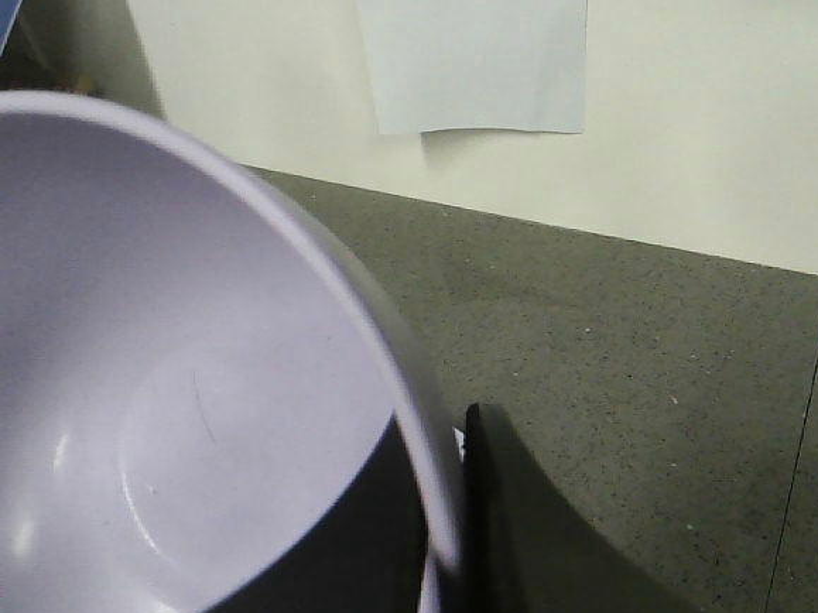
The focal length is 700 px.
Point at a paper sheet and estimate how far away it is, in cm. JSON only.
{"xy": [473, 44], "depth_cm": 64.1}
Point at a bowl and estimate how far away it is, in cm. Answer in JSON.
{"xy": [170, 430], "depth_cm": 15.4}
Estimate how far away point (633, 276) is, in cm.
67.3
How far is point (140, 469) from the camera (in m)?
0.155
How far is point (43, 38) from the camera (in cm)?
101.5
